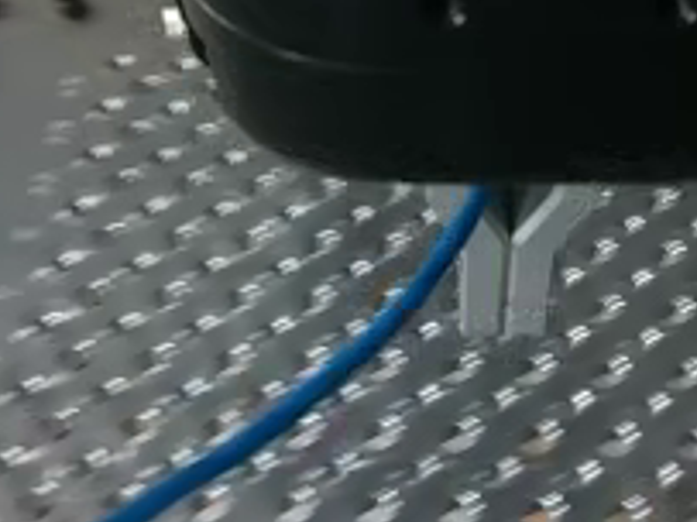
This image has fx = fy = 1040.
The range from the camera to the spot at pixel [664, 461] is 26 centimeters.
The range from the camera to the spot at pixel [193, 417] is 27 centimeters.
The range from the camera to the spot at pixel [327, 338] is 28 centimeters.
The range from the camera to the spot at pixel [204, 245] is 30 centimeters.
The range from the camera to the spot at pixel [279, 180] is 31 centimeters.
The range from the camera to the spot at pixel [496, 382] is 27 centimeters.
